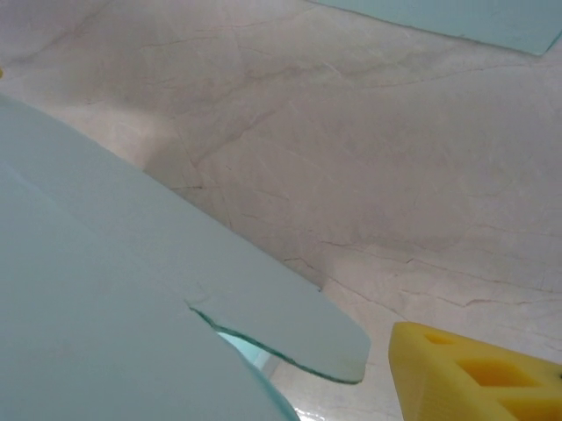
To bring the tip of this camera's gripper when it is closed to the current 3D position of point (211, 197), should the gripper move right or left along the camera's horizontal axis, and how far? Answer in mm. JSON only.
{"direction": "left", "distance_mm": 45}

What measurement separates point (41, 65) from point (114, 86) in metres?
0.09

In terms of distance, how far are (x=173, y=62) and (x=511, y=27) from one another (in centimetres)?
21.6

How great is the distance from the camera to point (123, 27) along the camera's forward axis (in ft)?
0.90

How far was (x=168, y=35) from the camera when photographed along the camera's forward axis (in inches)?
10.21

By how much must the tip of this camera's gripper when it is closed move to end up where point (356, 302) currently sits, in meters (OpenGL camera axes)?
(0.043, -0.015, -0.098)

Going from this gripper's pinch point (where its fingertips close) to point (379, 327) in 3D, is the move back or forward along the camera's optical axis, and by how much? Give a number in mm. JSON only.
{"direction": "forward", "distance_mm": 93}

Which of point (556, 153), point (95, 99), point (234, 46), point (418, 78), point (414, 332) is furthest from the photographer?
point (95, 99)

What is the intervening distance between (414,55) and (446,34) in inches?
0.78

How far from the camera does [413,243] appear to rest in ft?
0.61

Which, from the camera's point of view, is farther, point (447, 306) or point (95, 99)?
point (95, 99)

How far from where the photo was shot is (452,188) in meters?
0.18

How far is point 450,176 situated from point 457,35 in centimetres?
8.3

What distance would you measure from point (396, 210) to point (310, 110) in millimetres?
81

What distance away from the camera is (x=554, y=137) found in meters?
0.17

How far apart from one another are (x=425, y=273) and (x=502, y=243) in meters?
0.04

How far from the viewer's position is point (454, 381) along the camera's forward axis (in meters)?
0.06

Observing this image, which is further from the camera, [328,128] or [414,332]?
[328,128]

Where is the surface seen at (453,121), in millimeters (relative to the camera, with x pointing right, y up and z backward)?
(98, 50, -190)

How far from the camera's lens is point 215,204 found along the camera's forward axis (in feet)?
0.74

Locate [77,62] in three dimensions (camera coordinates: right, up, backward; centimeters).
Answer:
(-16.5, 12.4, -28.3)

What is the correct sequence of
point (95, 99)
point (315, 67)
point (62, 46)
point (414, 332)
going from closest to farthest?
point (414, 332)
point (315, 67)
point (95, 99)
point (62, 46)

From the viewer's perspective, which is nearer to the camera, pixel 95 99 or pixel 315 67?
pixel 315 67

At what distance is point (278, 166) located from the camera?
21.7 cm

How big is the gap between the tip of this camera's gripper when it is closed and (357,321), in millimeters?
109

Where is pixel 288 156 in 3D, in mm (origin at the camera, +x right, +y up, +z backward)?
(7, 34, -216)

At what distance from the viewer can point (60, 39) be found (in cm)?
29.4
